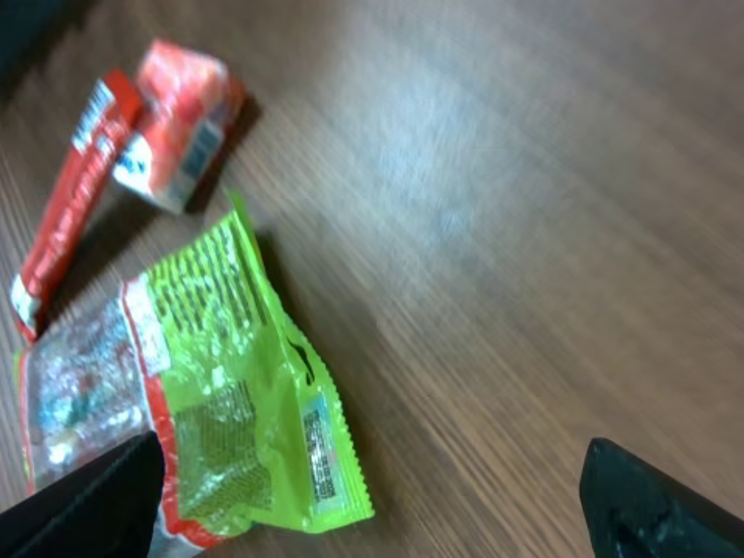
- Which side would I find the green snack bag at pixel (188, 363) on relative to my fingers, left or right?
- Left.
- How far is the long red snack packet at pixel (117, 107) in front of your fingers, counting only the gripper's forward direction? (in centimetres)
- 17.8 cm.
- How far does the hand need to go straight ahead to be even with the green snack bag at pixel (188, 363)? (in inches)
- 4.4 in.
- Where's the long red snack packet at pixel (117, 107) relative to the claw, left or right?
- Left.
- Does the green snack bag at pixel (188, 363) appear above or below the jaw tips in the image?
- Above.
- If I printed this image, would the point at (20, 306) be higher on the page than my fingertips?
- Yes.
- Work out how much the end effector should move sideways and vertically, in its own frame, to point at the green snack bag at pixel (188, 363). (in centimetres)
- Left 8.0 cm and down 5.3 cm.
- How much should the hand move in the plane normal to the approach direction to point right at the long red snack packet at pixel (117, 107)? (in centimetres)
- Left 12.3 cm and up 4.6 cm.
